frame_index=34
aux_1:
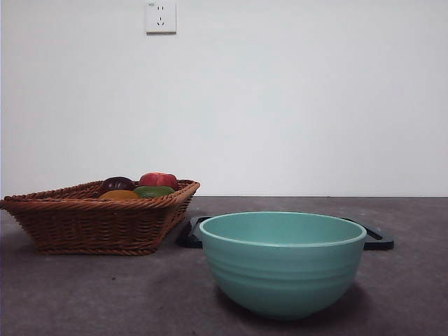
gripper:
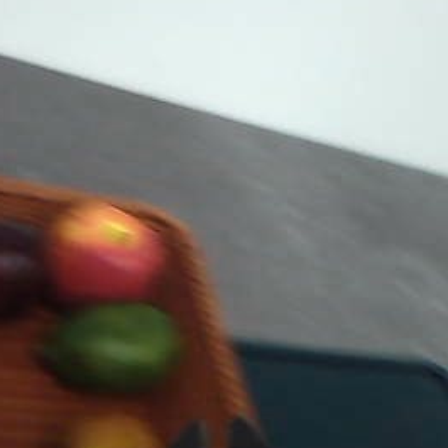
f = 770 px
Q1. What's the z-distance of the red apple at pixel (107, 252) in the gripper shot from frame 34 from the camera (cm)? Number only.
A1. 47

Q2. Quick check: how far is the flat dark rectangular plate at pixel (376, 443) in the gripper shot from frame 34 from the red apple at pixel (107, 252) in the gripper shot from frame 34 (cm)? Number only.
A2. 25

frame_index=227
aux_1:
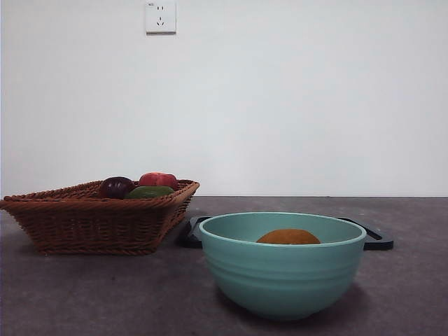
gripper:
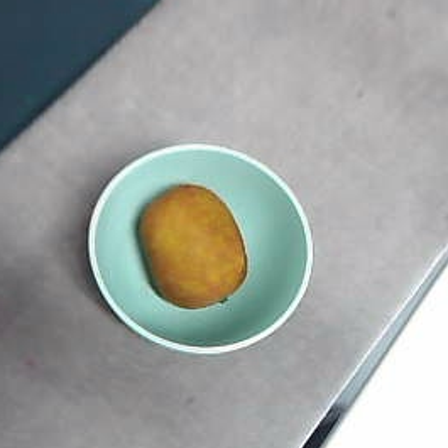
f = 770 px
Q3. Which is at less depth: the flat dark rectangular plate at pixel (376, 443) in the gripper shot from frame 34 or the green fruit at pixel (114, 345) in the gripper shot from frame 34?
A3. green fruit

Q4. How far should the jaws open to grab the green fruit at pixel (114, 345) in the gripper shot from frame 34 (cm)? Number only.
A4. 5

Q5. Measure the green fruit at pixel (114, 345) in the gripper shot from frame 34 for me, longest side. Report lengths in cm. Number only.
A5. 8

